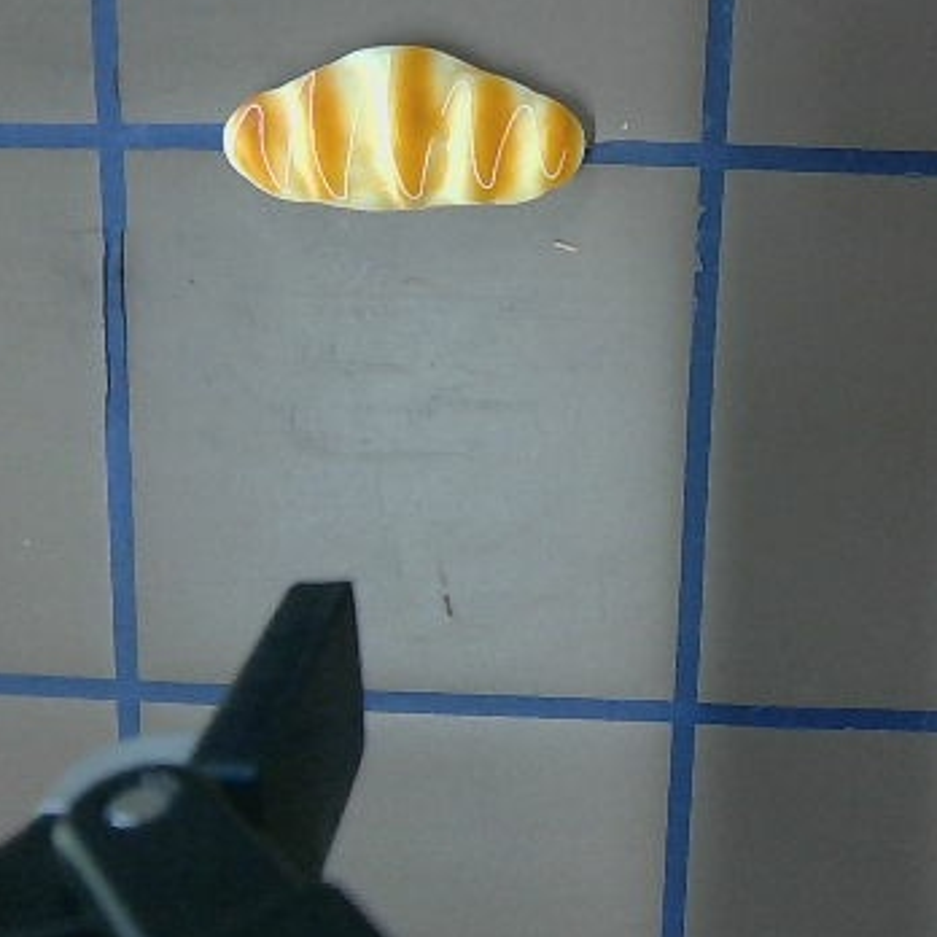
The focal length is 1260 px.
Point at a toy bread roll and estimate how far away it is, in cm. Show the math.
Position in the image: (405, 133)
Edge pixels: (224, 129), (582, 129)
Apparent size = 582 - 224 = 358 px
Actual size ≈ 13.9 cm
Depth = focal length × actual size / apparent size = 1260 × 13.9 / 358 = 48.9 cm
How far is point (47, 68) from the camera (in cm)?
50.5
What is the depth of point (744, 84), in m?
0.504
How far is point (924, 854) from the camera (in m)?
0.565
